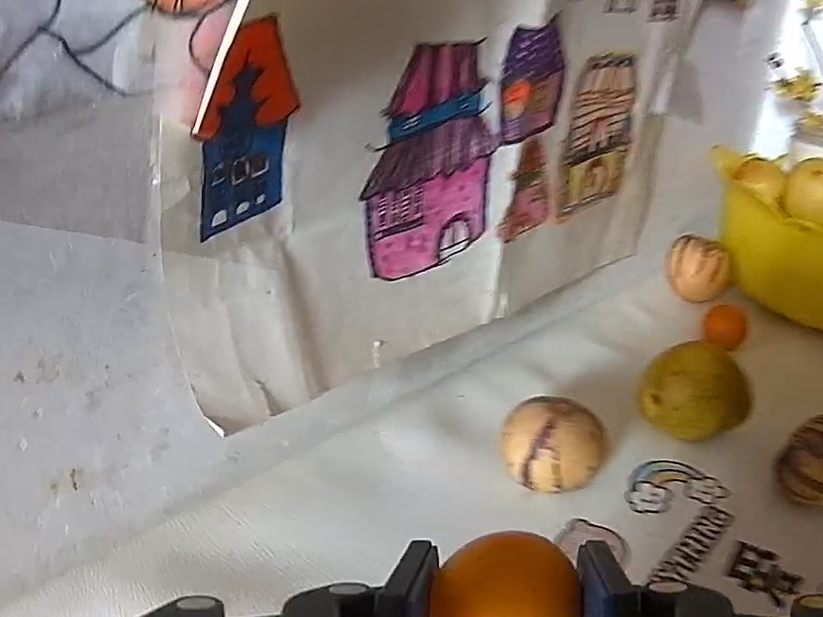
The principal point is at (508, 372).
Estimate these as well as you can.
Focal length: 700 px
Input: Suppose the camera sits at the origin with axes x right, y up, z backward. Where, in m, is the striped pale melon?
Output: (0.023, -0.024, -0.314)
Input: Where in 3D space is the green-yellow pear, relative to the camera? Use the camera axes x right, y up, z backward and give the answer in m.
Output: (0.099, 0.001, -0.355)
